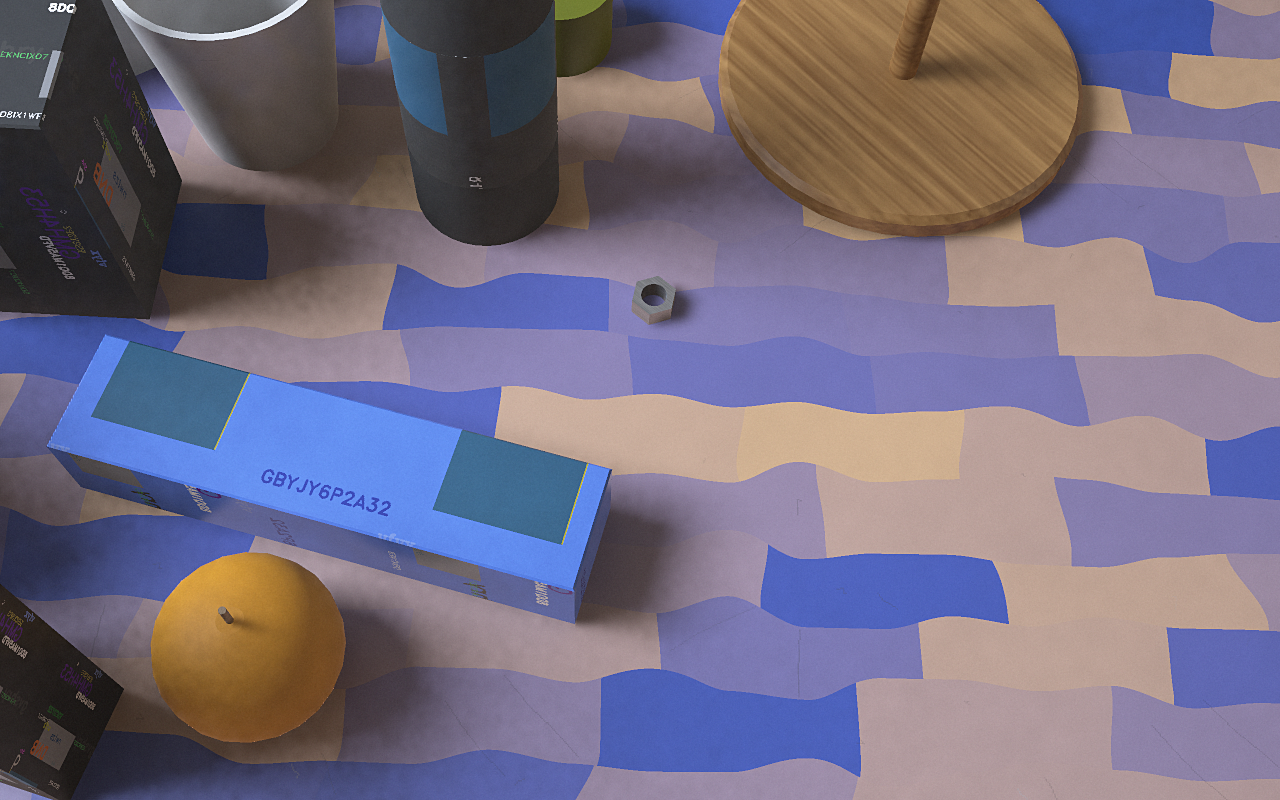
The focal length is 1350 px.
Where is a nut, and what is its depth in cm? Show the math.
Position in the image: (653, 289)
Opposite edges: (648, 324), (658, 276)
Size in pixels = √((658 - 648)² + (324 - 276)²) = 49 px
Actual size ≈ 2.1 cm
Distance = focal length · actual size / size in pixels = 1350 · 2.1 / 49 = 57.9 cm
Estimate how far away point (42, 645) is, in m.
0.40
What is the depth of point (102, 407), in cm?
47.4
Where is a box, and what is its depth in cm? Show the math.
Position in the image: (336, 477)
Opposite edges: (70, 401), (597, 547)
Size in pixels = √((597 - 70)² + (547 - 401)²) = 547 px
Actual size ≈ 19.3 cm
Distance = focal length · actual size / size in pixels = 1350 · 19.3 / 547 = 47.6 cm
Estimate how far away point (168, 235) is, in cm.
55.0
